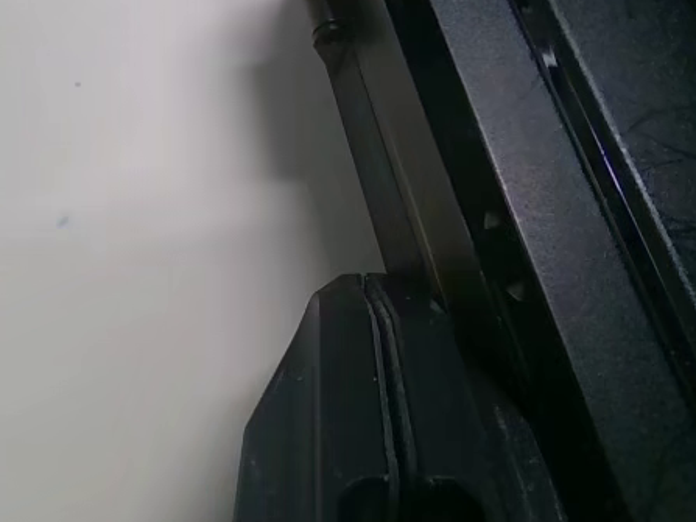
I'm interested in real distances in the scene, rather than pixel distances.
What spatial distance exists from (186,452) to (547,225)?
6.1 centimetres

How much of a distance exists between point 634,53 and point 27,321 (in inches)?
3.95

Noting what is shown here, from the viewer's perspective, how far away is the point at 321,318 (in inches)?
2.89

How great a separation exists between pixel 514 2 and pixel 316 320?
54mm

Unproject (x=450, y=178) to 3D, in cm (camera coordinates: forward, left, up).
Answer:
(7.8, -1.3, 1.0)

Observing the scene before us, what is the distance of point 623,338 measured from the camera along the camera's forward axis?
0.231 feet

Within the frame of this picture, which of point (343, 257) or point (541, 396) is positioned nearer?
point (541, 396)

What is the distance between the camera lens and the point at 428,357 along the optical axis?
6.9 centimetres

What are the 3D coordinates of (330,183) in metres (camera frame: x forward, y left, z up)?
(0.114, 0.003, 0.014)

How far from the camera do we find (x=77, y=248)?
0.101 metres

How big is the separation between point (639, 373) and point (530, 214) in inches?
0.83

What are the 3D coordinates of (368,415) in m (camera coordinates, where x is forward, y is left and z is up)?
(0.062, -0.002, -0.015)

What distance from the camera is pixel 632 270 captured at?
0.243 feet

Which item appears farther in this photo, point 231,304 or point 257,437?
point 231,304

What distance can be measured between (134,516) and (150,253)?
0.136ft

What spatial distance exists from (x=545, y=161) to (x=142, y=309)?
65 millimetres

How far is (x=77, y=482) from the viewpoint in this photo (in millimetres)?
88

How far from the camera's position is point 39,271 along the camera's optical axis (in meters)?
0.099

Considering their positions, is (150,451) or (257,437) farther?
(150,451)

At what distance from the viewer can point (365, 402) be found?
0.063 meters

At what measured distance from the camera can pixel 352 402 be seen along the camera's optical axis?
0.207 feet
